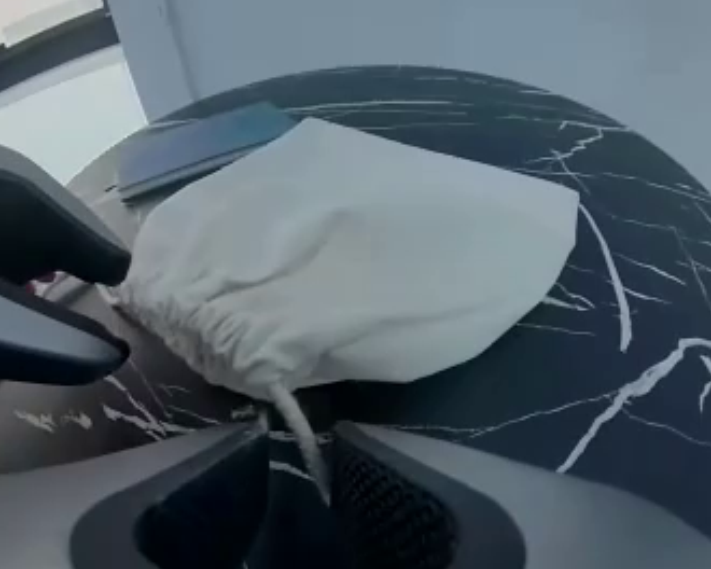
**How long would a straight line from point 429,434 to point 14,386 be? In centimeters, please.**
approx. 24.1 centimeters

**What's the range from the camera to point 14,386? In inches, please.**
approx. 5.2 inches

